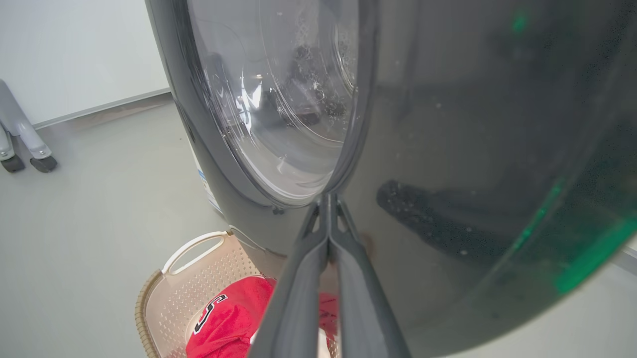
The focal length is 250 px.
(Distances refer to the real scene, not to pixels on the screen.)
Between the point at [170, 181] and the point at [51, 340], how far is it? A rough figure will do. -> 476mm
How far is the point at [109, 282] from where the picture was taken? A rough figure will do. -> 501mm
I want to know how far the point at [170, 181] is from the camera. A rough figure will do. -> 767mm
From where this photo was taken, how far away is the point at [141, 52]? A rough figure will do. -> 900mm
